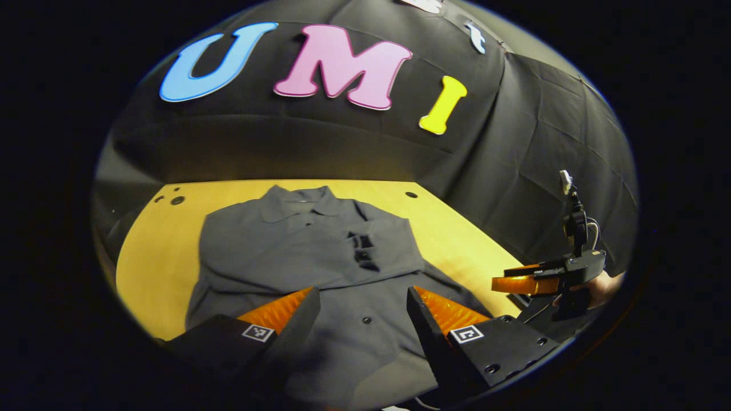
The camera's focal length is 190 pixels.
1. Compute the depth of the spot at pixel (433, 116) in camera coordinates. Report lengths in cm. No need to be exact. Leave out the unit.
58
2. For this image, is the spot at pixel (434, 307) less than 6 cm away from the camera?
No
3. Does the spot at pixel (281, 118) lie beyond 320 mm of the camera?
Yes
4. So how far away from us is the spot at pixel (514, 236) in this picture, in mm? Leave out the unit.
733
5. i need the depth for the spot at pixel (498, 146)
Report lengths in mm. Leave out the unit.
612
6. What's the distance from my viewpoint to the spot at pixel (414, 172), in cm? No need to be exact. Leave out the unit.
79
